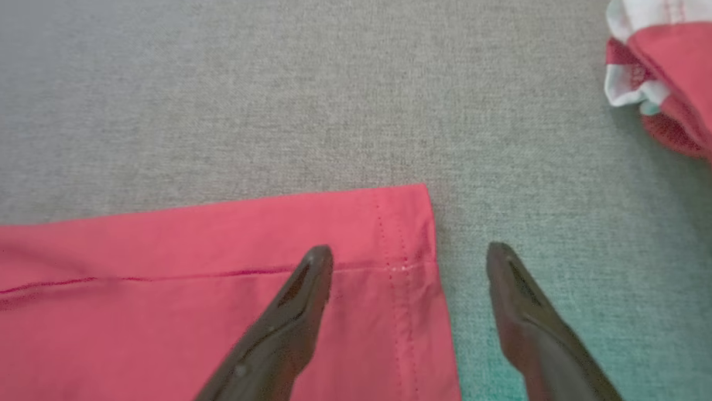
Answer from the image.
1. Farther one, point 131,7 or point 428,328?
Point 131,7 is the more distant one.
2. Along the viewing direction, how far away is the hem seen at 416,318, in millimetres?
It's about 111 mm away.
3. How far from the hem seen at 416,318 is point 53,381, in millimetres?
Straight line: 114 mm.
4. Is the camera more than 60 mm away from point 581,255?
Yes.
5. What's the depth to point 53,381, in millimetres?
Roughly 122 mm from the viewpoint.
